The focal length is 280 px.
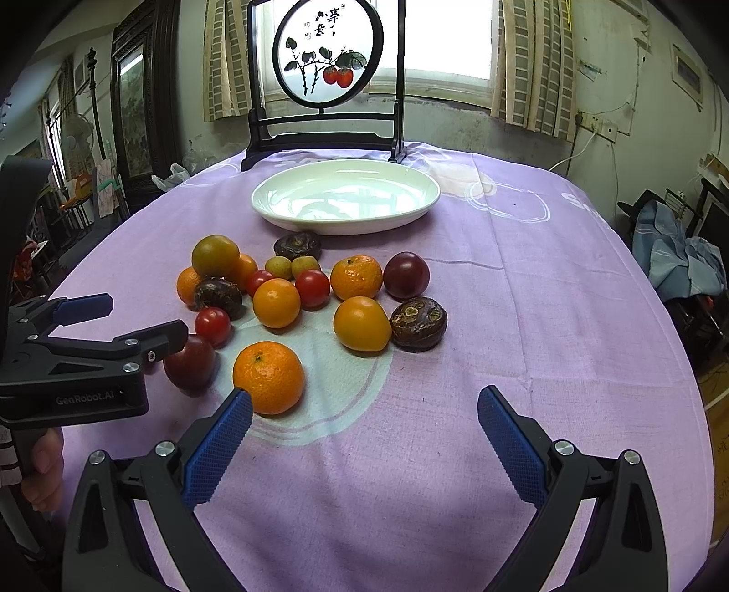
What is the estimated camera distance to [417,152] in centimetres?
56.6

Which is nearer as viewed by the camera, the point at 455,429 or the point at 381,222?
the point at 455,429

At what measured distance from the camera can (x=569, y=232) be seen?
32.9cm

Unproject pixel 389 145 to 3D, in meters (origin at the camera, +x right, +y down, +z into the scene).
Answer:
(0.049, -0.340, 0.508)

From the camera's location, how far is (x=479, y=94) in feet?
2.595

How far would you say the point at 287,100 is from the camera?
3.219ft

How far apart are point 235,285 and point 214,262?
26 millimetres

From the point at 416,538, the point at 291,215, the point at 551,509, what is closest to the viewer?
the point at 551,509

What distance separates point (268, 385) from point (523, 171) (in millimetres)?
644

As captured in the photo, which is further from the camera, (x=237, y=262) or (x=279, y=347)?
(x=237, y=262)

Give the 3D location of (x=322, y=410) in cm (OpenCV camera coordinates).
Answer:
(-2.7, 6.3, 16.7)

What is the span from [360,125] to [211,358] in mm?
1192

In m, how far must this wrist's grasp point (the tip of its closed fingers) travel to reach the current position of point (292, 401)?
0.053

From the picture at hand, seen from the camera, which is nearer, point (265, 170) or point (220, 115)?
point (265, 170)

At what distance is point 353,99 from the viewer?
3.106 ft

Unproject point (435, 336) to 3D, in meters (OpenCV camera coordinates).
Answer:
(0.048, 0.018, 0.190)

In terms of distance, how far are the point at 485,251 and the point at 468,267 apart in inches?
1.76

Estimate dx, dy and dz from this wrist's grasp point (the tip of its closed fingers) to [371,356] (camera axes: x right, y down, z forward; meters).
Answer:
(0.003, -0.004, 0.068)

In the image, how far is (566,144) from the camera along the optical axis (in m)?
0.773

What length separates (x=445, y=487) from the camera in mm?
129

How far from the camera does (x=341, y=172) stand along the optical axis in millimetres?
434

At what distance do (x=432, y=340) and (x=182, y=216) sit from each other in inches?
16.85

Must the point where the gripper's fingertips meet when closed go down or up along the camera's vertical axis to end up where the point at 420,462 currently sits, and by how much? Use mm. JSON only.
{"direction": "down", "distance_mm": 50}

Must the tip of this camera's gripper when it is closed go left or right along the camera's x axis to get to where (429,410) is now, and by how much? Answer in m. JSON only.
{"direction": "right", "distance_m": 0.039}

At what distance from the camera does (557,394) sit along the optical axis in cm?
16.4

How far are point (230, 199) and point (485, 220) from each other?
39.8 centimetres

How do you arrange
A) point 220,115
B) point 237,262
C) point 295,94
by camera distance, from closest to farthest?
1. point 237,262
2. point 295,94
3. point 220,115
